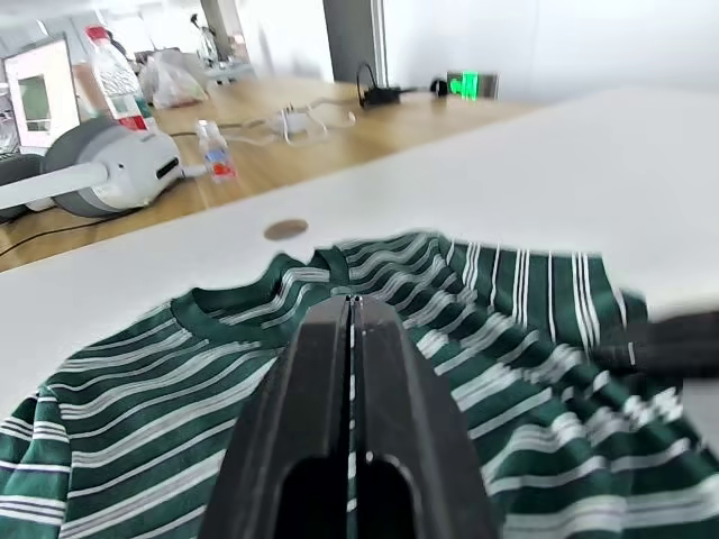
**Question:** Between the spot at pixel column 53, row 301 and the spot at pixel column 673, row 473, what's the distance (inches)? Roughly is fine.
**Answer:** 17

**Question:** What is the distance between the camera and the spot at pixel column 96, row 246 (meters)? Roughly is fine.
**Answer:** 0.39

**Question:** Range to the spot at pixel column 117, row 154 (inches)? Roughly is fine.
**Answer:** 16

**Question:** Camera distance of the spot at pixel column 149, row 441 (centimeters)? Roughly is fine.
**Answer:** 18

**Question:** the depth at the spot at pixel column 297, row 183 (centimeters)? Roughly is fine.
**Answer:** 48

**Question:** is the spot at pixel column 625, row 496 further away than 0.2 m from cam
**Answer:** No

